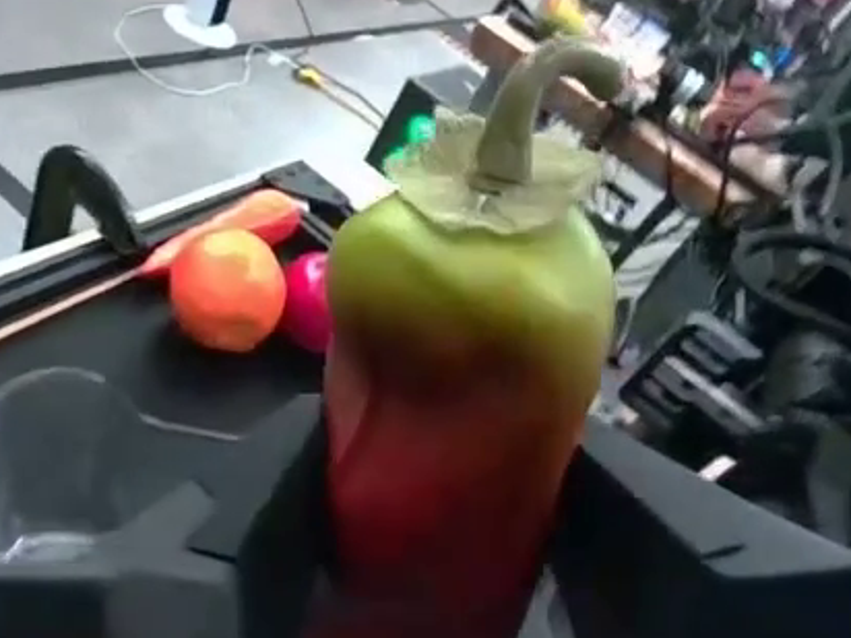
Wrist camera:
Compute the depth of the pepper located at column 463, row 391 in camera coordinates. [centimetres]

7.4 centimetres

